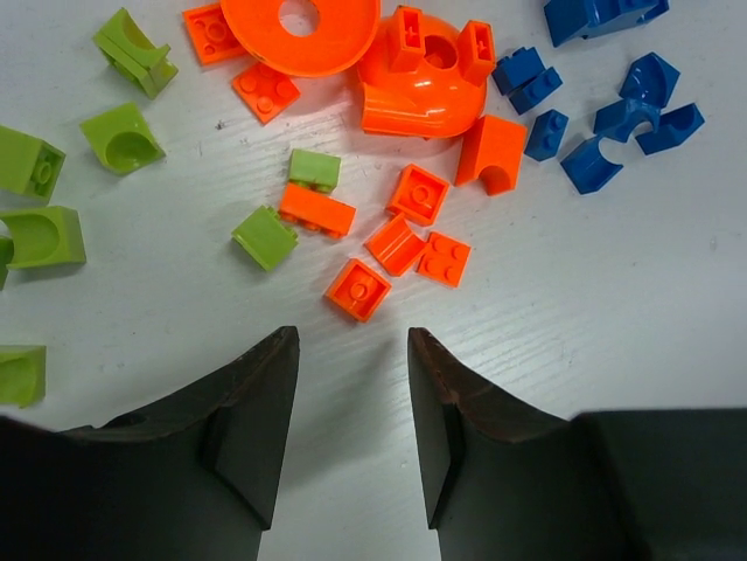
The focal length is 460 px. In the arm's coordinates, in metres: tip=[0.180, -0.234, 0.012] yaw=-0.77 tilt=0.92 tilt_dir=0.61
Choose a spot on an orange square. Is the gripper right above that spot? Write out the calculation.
Orange square: at (358, 289)
Going straight down, the gripper lands at: (351, 333)
Error right in the image ≈ 0.001 m
Error up in the image ≈ 0.015 m
Image right, in the arm's axes = (cos(yaw), sin(yaw)) = (cos(-0.77), sin(-0.77)) = (0.718, -0.696)
Image up, in the arm's axes = (-sin(yaw), cos(yaw)) = (0.696, 0.718)
Move = error right * image right + error up * image up = 0.001 * (0.718, -0.696) + 0.015 * (0.696, 0.718) = (0.011, 0.010) m
Target = tip + move = (0.180, -0.234) + (0.011, 0.010) = (0.191, -0.224) m
Length of the move = sqrt(0.011^2 + 0.010^2) = 0.015 m
Lined up (within 0.02 m)? 0.015 < 0.02, so yes
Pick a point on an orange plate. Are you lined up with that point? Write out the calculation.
Orange plate: at (341, 40)
Going straight down, the gripper lands at: (351, 333)
Error right in the image ≈ -0.006 m
Error up in the image ≈ 0.093 m
Image right, in the arm's axes = (cos(yaw), sin(yaw)) = (cos(-0.77), sin(-0.77)) = (0.718, -0.696)
Image up, in the arm's axes = (-sin(yaw), cos(yaw)) = (0.696, 0.718)
Move = error right * image right + error up * image up = -0.006 * (0.718, -0.696) + 0.093 * (0.696, 0.718) = (0.060, 0.071) m
Target = tip + move = (0.180, -0.234) + (0.060, 0.071) = (0.240, -0.163) m
Length of the move = sqrt(0.060^2 + 0.071^2) = 0.093 m
Lined up (within 0.02 m)? 0.093 >= 0.02, so no
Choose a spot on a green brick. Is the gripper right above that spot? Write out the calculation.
Green brick: at (269, 240)
Going straight down, the gripper lands at: (351, 333)
Error right in the image ≈ -0.029 m
Error up in the image ≈ 0.029 m
Image right, in the arm's axes = (cos(yaw), sin(yaw)) = (cos(-0.77), sin(-0.77)) = (0.718, -0.696)
Image up, in the arm's axes = (-sin(yaw), cos(yaw)) = (0.696, 0.718)
Move = error right * image right + error up * image up = -0.029 * (0.718, -0.696) + 0.029 * (0.696, 0.718) = (-0.001, 0.041) m
Target = tip + move = (0.180, -0.234) + (-0.001, 0.041) = (0.179, -0.193) m
Length of the move = sqrt((-0.001)^2 + 0.041^2) = 0.041 m
Lined up (within 0.02 m)? 0.041 >= 0.02, so no
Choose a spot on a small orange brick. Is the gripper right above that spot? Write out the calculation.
Small orange brick: at (265, 90)
Going straight down, the gripper lands at: (351, 333)
Error right in the image ≈ -0.029 m
Error up in the image ≈ 0.079 m
Image right, in the arm's axes = (cos(yaw), sin(yaw)) = (cos(-0.77), sin(-0.77)) = (0.718, -0.696)
Image up, in the arm's axes = (-sin(yaw), cos(yaw)) = (0.696, 0.718)
Move = error right * image right + error up * image up = -0.029 * (0.718, -0.696) + 0.079 * (0.696, 0.718) = (0.034, 0.077) m
Target = tip + move = (0.180, -0.234) + (0.034, 0.077) = (0.214, -0.157) m
Length of the move = sqrt(0.034^2 + 0.077^2) = 0.084 m
Lined up (within 0.02 m)? 0.084 >= 0.02, so no
